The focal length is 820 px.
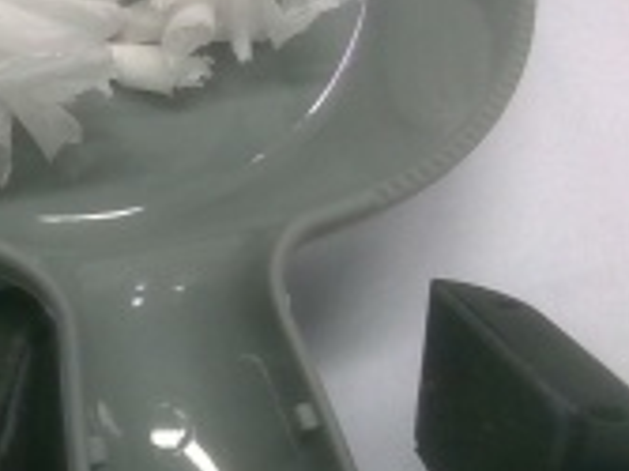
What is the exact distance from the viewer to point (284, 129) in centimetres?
14.4

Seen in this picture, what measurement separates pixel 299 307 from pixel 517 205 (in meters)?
0.054

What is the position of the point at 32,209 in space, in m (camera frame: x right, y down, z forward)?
(-0.039, -0.004, 0.110)

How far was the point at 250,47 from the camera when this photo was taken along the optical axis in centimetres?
13.8

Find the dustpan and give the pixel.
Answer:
(457,69)

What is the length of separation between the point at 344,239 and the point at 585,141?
65 millimetres

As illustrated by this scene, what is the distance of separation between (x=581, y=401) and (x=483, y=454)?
0.014 metres

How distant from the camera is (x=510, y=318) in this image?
0.092m

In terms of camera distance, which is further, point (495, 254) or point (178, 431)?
point (495, 254)

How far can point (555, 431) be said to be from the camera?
0.249ft

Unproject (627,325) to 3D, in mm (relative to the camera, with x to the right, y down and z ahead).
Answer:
(56, 17, 161)

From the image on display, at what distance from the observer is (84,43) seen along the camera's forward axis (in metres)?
0.107

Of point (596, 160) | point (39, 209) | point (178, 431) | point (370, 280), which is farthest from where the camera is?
point (596, 160)

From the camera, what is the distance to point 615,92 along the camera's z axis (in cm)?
19.7

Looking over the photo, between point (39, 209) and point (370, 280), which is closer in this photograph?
point (39, 209)

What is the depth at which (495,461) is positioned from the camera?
85 mm

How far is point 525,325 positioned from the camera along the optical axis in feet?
0.299
